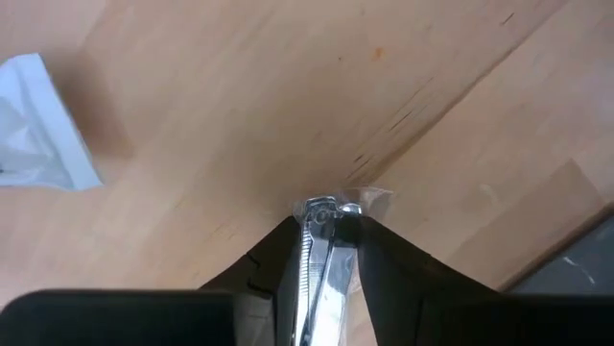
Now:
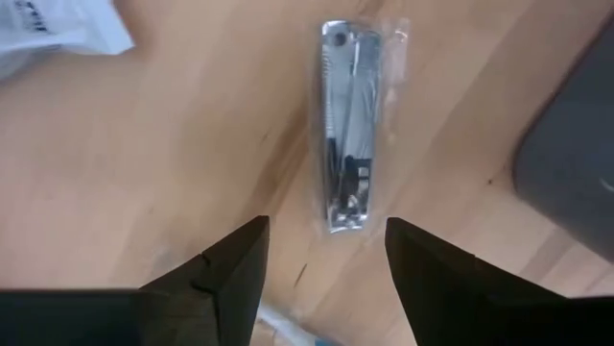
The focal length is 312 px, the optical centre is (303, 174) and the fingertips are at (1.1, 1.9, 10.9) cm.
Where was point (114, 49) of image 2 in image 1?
[80, 186]
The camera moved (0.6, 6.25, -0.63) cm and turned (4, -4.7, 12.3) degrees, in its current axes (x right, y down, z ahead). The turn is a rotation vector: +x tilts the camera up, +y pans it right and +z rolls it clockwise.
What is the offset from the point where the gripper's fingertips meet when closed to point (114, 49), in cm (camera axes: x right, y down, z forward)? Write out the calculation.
In image 1: (80, 186)
Lens distortion: small
With the camera's turn undone = (80, 186) rotated by (-4, 4.7, -12.3) degrees = (124, 249)
Parallax in y = 249 - 49 = 200 px
Pixels from centre = 249 - 174 = 75 px
Depth = (focal length * move down - pixels from centre * move ahead) / parallax = (312 * 6.25 - 75 * (-0.63)) / 200 = (1950 - (-47.25)) / 200 = 1997.25 / 200 = 10.0 cm
Right of the camera = (x - centre x) * depth / focal length = (114 - 303) * 10.0 / 312 = -6.1 cm
Down from the camera = (y - centre y) * depth / focal length = (49 - 174) * 10.0 / 312 = -4.0 cm
Offset = (right, down, depth) - fingertips = (-6.1, -4.0, 10.0) - (1.1, 1.9, 10.9) = (-7.2, -5.9, -0.9) cm
Between the fingers? no
